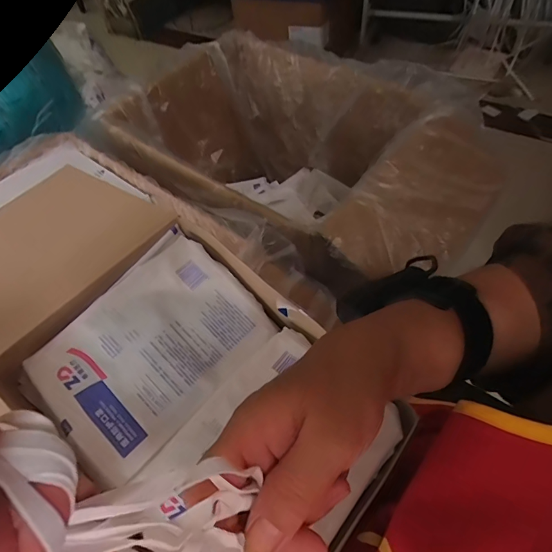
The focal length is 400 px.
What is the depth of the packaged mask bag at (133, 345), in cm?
33.4
